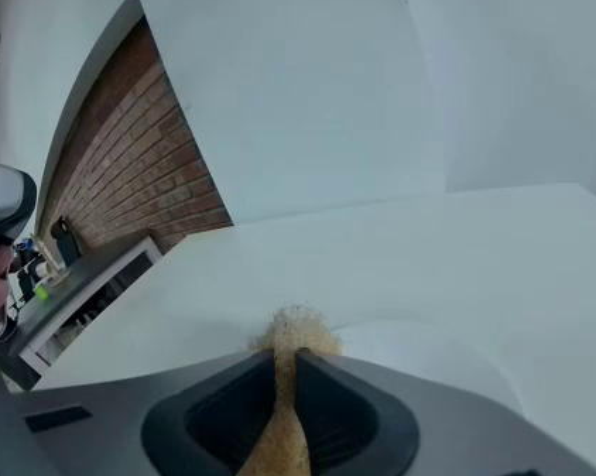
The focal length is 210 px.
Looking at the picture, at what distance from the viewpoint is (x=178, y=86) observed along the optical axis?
315mm

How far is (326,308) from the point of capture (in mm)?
190

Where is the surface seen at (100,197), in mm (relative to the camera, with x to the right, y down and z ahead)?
(-1078, -234, 902)

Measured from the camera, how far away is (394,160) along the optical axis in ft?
0.921

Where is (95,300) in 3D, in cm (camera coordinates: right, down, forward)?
(-199.2, 60.5, 155.3)

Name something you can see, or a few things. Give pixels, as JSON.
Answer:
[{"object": "plate", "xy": [432, 349]}]

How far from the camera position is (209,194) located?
66.6 centimetres

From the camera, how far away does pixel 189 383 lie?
0.200 ft

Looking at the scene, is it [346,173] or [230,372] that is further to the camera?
[346,173]

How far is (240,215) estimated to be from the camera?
0.430 meters

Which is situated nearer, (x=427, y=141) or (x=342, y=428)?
(x=342, y=428)

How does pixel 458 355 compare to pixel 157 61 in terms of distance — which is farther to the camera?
pixel 157 61

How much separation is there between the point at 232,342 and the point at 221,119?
34.6cm

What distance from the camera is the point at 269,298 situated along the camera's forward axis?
0.735 feet

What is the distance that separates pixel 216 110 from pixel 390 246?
0.346m

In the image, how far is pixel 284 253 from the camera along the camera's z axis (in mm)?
288

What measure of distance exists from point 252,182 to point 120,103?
2.297 feet

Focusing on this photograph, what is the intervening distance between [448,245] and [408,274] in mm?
61
